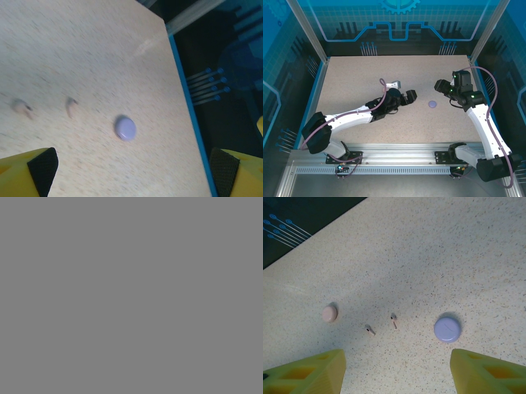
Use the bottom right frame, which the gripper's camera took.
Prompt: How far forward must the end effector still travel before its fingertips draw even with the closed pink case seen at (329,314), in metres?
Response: 0.314

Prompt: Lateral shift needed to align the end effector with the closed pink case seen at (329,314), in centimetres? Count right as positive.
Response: -18.8

